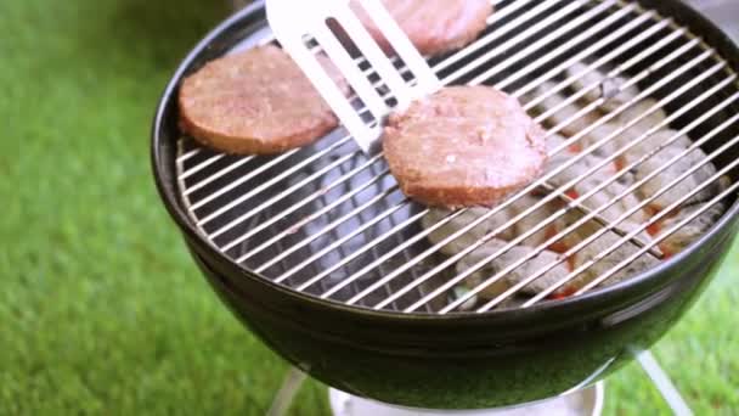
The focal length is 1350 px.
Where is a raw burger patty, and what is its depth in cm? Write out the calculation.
Location: (255, 104)
Endpoints: (180, 104), (347, 93)
Apparent size = sqrt((347 - 180)**2 + (104 - 93)**2) = 167 px
Physical size ~ 11.3 cm
Depth = focal length * physical size / apparent size = 1350 * 11.3 / 167 = 91.3 cm
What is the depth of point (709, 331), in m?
1.140
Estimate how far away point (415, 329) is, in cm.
75.8
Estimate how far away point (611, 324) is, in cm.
78.0
